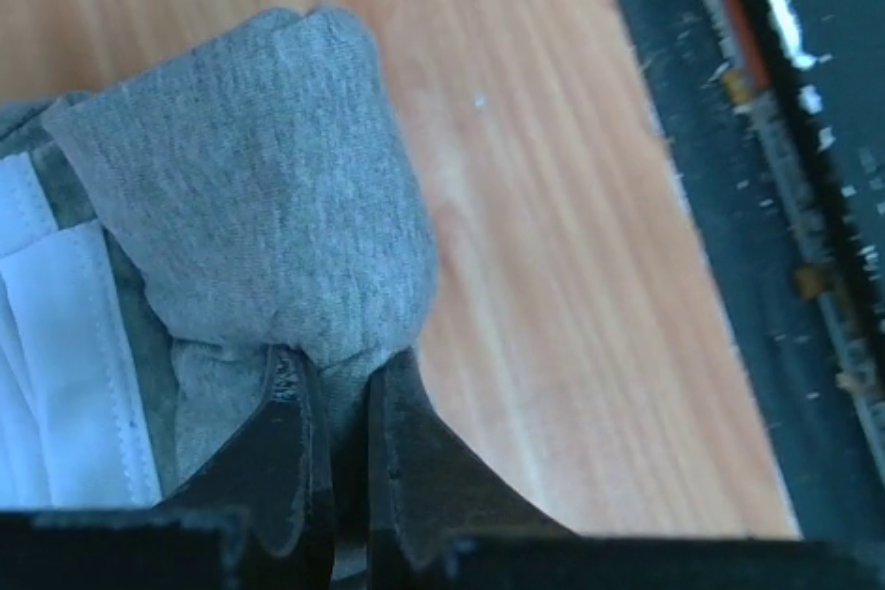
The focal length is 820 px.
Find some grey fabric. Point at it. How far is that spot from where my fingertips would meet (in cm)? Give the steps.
Where the fingertips would meet: at (354, 359), depth ≈ 14.9 cm
Grey fabric: at (239, 160), depth ≈ 12.0 cm
Ahead = object depth − fingertip depth = 12.0 − 14.9 = -2.9 cm
Right of the fingertips ≈ -1.7 cm
Down from the fingertips ≈ -3.3 cm
Total distance = √(ahead² + right² + down²) = √((-2.9)² + (-1.7)² + (-3.3)²) = 4.7 cm
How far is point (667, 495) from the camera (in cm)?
17.9
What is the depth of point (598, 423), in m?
0.179
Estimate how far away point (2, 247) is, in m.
0.146
